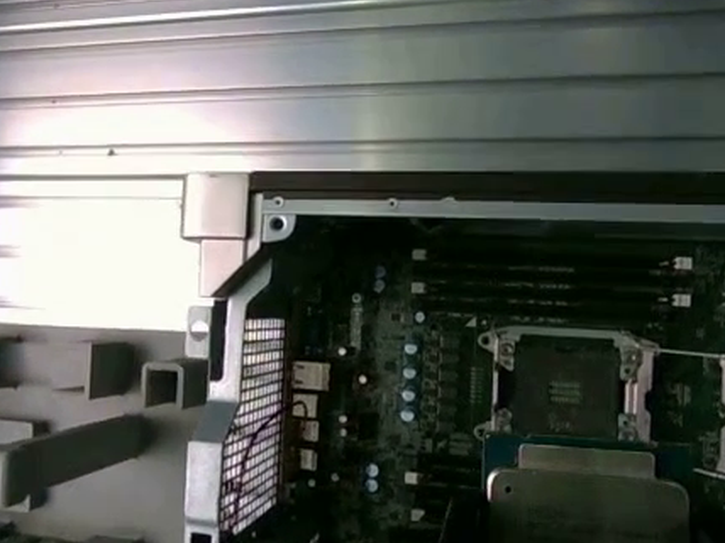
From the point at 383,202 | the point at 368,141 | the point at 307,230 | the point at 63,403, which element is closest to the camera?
the point at 383,202

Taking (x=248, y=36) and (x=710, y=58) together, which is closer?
(x=710, y=58)

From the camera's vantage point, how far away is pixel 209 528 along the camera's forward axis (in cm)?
27.5

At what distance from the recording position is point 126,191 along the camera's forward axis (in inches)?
18.81

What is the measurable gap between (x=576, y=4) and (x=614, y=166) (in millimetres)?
104

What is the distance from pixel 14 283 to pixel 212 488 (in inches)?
12.25

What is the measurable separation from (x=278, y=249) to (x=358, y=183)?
0.165ft

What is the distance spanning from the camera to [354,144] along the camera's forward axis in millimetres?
438

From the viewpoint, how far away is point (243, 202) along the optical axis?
28.0cm

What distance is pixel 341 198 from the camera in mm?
270

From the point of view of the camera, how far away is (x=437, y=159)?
0.424 m

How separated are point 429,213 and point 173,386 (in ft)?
0.809

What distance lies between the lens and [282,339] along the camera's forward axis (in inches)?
14.62

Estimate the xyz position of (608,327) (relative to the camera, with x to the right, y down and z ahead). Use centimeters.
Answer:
(13.7, 3.1, 37.7)

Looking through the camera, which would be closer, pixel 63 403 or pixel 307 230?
pixel 307 230

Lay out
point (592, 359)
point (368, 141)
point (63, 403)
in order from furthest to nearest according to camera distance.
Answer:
point (63, 403), point (368, 141), point (592, 359)

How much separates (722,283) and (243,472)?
0.270m

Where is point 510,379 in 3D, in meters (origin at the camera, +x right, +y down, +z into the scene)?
(0.085, 0.062, 0.388)

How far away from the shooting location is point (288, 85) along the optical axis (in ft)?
1.482

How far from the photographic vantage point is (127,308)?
47.1 cm

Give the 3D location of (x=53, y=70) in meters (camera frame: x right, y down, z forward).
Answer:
(-0.235, -0.153, 0.502)

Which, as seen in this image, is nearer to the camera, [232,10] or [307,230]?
[307,230]

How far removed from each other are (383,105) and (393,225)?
0.092m
